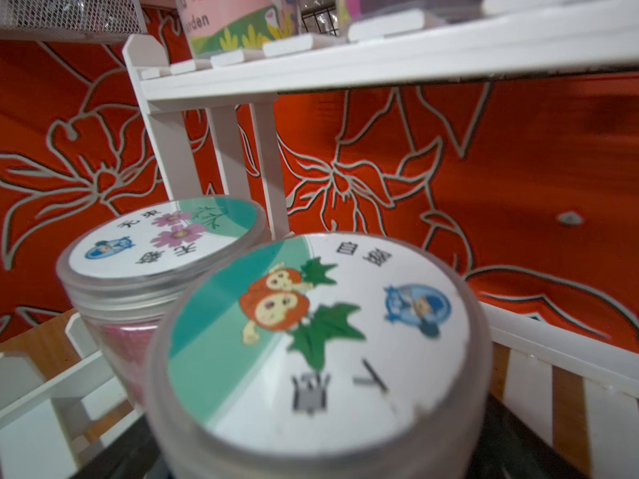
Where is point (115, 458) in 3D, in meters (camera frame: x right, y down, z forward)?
(-0.046, 0.047, 0.063)

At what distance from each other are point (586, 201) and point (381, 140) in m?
0.243

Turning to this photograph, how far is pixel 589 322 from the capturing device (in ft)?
1.000

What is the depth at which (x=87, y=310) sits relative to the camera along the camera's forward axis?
99 mm

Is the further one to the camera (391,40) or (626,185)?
(626,185)

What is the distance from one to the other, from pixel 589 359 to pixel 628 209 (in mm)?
213

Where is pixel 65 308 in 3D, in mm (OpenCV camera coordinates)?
(-454, 115, 492)

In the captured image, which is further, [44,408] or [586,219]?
[586,219]

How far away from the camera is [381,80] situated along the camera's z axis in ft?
0.219

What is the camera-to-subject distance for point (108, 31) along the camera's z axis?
34.1 centimetres

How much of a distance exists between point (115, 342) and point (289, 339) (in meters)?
0.082

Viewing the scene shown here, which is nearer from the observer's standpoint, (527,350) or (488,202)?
(527,350)

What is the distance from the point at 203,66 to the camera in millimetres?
113

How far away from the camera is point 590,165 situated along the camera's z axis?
0.258 meters

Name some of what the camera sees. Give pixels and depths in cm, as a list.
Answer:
- seed container (314,332): 6.5 cm
- flower-lidded jar (162,241): 11.3 cm

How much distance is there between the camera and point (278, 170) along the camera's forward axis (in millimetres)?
245

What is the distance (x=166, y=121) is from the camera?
0.162 m

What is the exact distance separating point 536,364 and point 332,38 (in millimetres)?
181
